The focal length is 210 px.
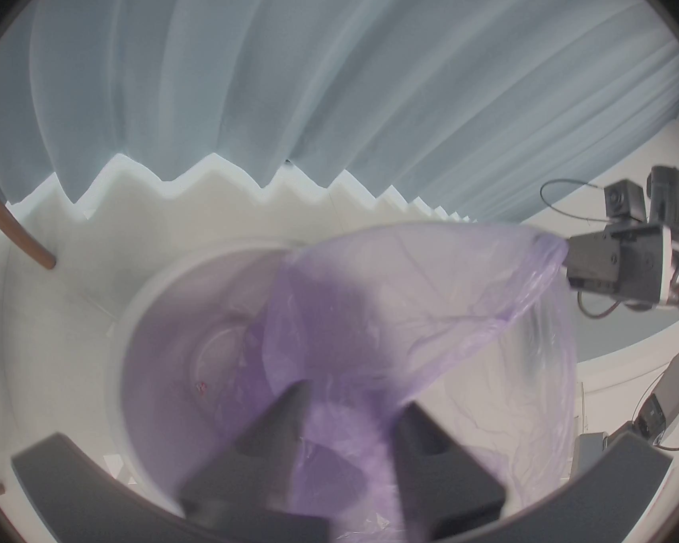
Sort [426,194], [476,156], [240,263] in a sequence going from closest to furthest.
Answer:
[240,263] < [476,156] < [426,194]

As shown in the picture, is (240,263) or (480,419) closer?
(240,263)

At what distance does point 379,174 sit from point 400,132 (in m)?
0.14

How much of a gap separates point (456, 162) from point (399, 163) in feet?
0.79

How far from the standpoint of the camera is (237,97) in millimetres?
257

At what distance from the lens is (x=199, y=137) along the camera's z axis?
0.32 metres

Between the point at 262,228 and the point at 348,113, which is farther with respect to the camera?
the point at 262,228

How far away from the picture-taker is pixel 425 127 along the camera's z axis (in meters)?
0.42

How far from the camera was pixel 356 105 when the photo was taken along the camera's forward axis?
329 mm

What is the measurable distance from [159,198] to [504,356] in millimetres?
1491

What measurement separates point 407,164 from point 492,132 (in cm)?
30.8

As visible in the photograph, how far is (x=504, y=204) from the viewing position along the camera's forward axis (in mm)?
1089

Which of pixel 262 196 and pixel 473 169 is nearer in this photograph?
pixel 262 196

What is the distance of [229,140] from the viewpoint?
1.088ft

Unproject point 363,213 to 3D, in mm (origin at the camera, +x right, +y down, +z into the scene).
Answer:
(77, -186, 645)

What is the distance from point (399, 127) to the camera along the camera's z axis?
442mm

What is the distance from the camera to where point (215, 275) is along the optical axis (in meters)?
0.14

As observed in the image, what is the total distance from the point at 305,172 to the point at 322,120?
0.13 m

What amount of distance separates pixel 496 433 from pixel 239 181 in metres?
1.34

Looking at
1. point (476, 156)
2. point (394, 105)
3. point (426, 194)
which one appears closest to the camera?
point (394, 105)

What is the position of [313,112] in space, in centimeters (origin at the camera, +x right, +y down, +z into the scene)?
(-5.4, -33.2, 36.3)

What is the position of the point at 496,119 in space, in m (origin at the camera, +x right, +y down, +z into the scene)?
(0.461, -0.446, 0.423)

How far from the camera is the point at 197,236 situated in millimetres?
347
